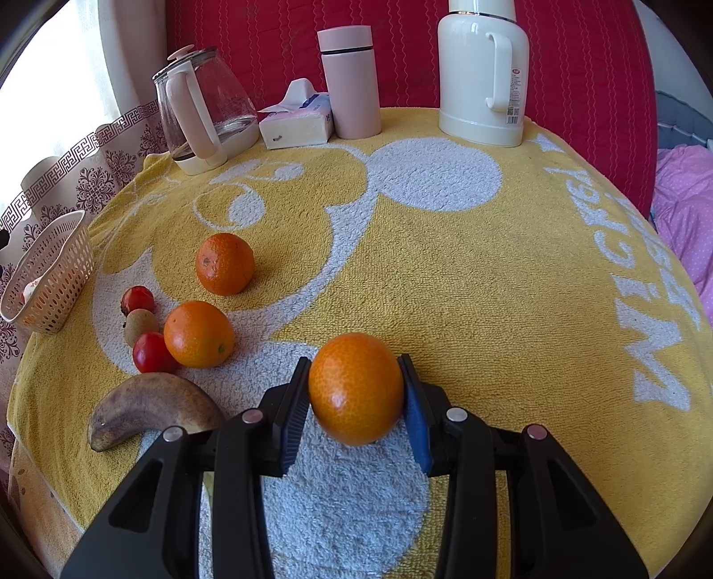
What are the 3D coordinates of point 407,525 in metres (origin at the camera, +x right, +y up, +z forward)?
(0.021, -0.091, 0.078)

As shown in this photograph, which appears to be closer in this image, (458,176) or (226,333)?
(226,333)

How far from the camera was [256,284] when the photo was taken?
0.553 ft

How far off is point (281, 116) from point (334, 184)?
0.539 ft

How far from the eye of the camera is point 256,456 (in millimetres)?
63

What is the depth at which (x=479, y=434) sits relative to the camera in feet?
0.213

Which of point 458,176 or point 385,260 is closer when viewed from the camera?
point 385,260

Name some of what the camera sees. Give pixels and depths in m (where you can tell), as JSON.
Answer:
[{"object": "browned banana", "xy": [151, 411], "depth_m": 0.095}, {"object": "orange", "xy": [355, 387], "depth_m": 0.088}, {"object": "kiwi", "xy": [139, 324], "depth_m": 0.135}, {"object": "basket", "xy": [51, 278]}]

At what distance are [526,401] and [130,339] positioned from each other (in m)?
0.227

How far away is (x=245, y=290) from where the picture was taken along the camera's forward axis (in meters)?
0.167

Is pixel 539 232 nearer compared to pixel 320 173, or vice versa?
pixel 539 232

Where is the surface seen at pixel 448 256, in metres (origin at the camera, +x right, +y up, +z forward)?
(0.058, 0.023, 0.163)

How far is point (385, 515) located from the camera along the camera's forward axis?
82mm

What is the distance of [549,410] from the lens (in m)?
0.096

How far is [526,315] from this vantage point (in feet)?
0.426

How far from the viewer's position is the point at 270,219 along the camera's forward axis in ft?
0.695

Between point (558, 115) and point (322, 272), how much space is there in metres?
0.840

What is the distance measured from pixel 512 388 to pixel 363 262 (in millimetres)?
111
